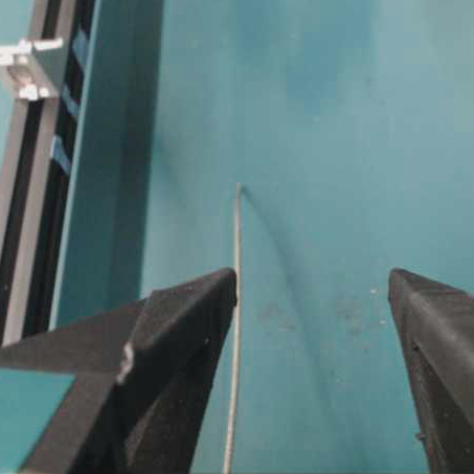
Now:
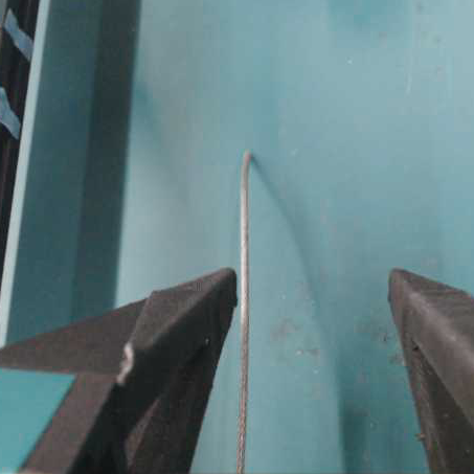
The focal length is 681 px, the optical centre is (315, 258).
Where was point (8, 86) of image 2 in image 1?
[63, 137]
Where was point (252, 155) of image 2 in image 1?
[243, 187]
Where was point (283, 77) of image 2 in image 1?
[268, 130]
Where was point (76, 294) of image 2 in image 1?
[110, 291]
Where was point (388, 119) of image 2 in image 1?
[348, 158]
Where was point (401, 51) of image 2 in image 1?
[357, 109]
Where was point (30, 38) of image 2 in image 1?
[78, 105]
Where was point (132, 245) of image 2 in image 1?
[153, 254]
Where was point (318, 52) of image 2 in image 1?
[294, 111]
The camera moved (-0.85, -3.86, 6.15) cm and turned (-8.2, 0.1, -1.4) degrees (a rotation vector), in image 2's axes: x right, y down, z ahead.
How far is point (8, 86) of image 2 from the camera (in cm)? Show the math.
Match in image 1: (63, 137)
Lens distortion: small
With the camera's turn undone = (63, 137) rotated by (8.2, -0.1, 1.4) degrees = (57, 27)
Parallax in y = 27 - 86 = -59 px
Pixels from centre = 27 - 258 = -231 px
Depth = (focal length · move down - pixels from centre · move ahead) / parallax = (681 · (-3.86) - (-231) · 6.15) / (-59) = (-2628.66 - (-1420.65)) / (-59) = -1208.01 / (-59) = 20.5 cm
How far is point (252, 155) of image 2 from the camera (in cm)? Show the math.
Match in image 1: (243, 187)
Lens distortion: small
With the camera's turn undone = (243, 187) rotated by (8.2, -0.1, 1.4) degrees = (243, 84)
Parallax in y = 84 - 155 = -71 px
Pixels from centre = 84 - 258 = -174 px
Depth = (focal length · move down - pixels from centre · move ahead) / parallax = (681 · (-3.86) - (-174) · 6.15) / (-71) = (-2628.66 - (-1070.1)) / (-71) = -1558.56 / (-71) = 22.0 cm
